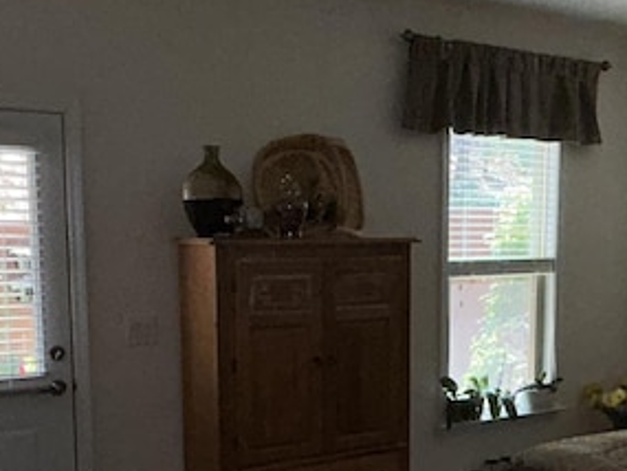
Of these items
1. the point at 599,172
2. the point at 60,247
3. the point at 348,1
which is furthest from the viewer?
the point at 599,172

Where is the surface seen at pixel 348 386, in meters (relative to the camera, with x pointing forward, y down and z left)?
(3.54, 0.66, -0.16)

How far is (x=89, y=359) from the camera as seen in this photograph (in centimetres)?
342

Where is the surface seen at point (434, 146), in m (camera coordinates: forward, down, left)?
(4.29, -0.45, -0.63)

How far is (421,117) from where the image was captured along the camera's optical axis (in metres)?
4.15

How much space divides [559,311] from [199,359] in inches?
90.7

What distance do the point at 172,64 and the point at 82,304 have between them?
3.55 feet

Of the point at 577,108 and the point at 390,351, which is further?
the point at 577,108

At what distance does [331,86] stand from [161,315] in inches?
53.1

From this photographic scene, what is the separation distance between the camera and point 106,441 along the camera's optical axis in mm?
3477

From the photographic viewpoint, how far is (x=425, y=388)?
4.28 m

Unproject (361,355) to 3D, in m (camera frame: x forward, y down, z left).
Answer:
(3.57, 0.53, -0.22)

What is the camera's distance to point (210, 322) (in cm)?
332

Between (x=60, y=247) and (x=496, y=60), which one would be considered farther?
(x=496, y=60)

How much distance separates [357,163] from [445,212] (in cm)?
58

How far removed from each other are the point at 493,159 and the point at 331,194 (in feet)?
3.80

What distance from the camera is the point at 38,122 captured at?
336cm

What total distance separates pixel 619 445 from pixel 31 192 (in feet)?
8.09

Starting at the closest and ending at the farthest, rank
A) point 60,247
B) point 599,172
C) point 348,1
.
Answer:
point 60,247, point 348,1, point 599,172

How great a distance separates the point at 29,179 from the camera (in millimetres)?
3352

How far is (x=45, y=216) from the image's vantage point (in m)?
3.36

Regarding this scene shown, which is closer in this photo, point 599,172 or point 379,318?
point 379,318

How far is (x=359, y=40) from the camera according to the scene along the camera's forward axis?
408 cm
